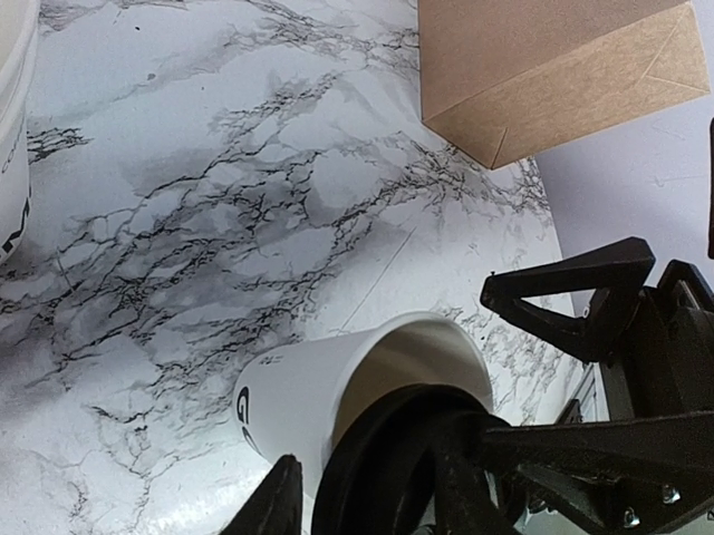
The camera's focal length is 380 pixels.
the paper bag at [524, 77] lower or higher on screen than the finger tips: higher
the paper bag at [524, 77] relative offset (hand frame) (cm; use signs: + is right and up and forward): 12.7, 12.4, 23.4
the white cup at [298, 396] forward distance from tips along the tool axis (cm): 3.1
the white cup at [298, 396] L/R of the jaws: left
